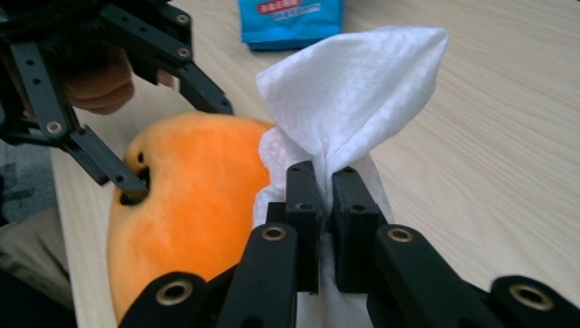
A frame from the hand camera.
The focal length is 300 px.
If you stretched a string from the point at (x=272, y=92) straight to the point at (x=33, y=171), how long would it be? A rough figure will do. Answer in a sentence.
From the point at (x=272, y=92) to the point at (x=33, y=171) it is 59 in.
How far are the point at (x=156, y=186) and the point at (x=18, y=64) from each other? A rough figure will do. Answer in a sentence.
The segment joining the point at (x=156, y=186) and the point at (x=18, y=64) has a length of 3 in.
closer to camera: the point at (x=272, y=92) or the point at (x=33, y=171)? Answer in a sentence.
When the point at (x=272, y=92) and the point at (x=33, y=171) are compared by distance to the camera, the closer is the point at (x=272, y=92).
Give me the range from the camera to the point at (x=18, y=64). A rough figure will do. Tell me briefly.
The camera depth at the point at (x=18, y=64) is 5 in.
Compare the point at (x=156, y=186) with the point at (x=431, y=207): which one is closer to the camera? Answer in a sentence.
In this photo, of the point at (x=156, y=186) and the point at (x=431, y=207), the one closer to the camera is the point at (x=156, y=186).
